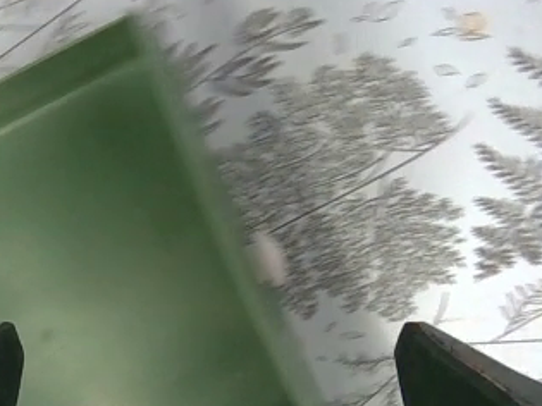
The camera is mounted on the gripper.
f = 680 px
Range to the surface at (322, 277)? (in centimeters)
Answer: ~27.9 centimetres
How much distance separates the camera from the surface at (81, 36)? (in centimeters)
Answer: ~26.6 centimetres
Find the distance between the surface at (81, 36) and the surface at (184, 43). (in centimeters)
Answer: ~4.1 centimetres
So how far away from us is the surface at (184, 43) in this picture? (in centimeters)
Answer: ~26.9 centimetres
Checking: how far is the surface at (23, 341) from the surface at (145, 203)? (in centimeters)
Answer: ~7.9 centimetres
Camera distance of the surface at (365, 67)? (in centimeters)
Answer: ~27.1 centimetres
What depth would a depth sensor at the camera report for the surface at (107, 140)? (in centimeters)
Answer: ~27.0 centimetres
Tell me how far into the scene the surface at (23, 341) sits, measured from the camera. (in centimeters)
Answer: ~27.3 centimetres
